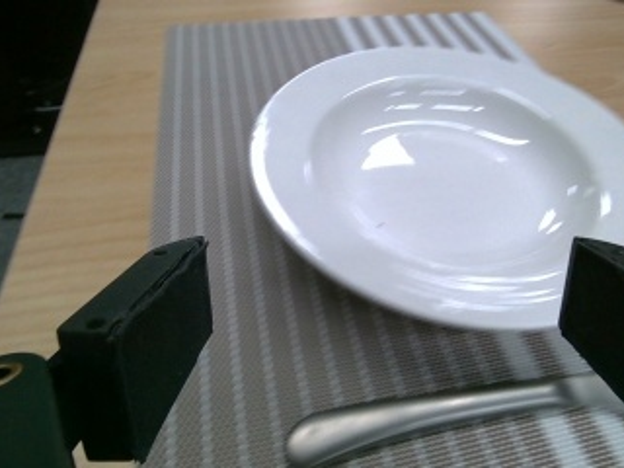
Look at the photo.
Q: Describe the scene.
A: A glossy white dish and a metal utensil sit on a grey striped placemat on a light wood-look table. Dark gripper fingers show at the left and right edges. Light reflects off the shiny dish.
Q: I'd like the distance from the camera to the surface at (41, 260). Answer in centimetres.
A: 21.6 centimeters
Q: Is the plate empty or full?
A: Empty
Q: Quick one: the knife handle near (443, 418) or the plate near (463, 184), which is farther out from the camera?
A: The plate
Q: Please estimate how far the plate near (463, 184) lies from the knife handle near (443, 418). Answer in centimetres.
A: 13.3 centimeters
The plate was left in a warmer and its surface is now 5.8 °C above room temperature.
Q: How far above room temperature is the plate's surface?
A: 5.8 °C
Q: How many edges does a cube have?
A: 12 edges
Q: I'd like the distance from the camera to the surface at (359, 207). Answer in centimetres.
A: 22.5 centimeters
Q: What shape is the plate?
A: Round, with a wide rim
